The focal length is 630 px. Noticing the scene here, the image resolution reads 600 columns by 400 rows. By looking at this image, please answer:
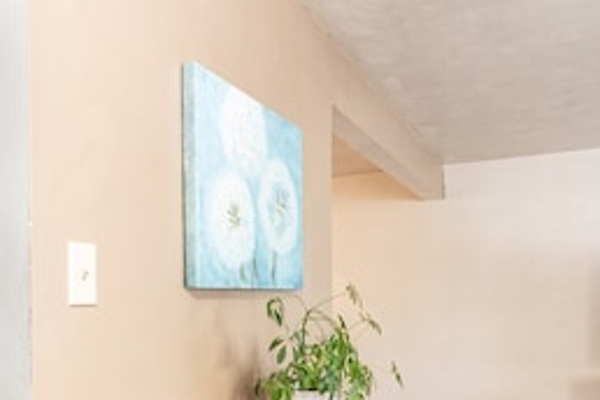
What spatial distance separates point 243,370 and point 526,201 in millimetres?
3782

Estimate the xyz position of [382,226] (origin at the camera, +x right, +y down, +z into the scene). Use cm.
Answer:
(65, 26, 559)

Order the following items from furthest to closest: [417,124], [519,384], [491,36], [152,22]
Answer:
[519,384] → [417,124] → [491,36] → [152,22]

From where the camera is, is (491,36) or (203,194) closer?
(203,194)

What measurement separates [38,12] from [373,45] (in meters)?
1.95

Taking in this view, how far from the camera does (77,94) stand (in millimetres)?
1284

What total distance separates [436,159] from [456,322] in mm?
1294

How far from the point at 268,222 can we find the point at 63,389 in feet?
3.29

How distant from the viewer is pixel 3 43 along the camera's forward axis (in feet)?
3.85

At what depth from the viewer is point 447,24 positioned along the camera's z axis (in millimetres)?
2794

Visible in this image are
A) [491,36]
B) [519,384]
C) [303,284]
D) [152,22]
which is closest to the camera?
[152,22]

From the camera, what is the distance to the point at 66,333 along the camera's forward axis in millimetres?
1180

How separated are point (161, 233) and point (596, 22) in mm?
2139

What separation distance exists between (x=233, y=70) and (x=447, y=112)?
2285 millimetres

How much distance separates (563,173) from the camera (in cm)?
514

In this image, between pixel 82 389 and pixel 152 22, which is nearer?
pixel 82 389

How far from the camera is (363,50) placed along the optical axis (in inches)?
118

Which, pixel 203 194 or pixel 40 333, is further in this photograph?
pixel 203 194

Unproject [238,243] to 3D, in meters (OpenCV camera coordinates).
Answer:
(-0.19, 0.13, 1.84)

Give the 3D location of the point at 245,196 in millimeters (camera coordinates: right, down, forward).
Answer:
(-175, -4, 1901)

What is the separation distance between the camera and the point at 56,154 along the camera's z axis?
1.21m

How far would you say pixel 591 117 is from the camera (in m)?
4.27

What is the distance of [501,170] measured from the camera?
17.4 ft
